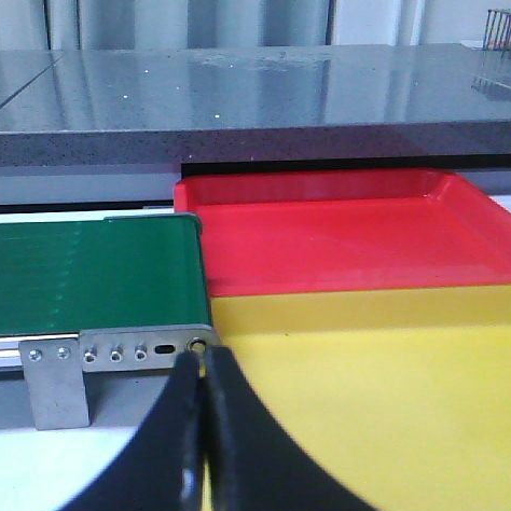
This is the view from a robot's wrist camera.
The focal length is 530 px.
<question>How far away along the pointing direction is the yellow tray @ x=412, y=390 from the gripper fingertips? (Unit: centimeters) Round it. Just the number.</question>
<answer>20</answer>
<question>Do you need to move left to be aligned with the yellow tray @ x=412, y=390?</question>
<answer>No</answer>
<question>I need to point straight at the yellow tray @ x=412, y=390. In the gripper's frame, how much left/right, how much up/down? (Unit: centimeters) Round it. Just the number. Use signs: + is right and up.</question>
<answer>(14, -14)</answer>
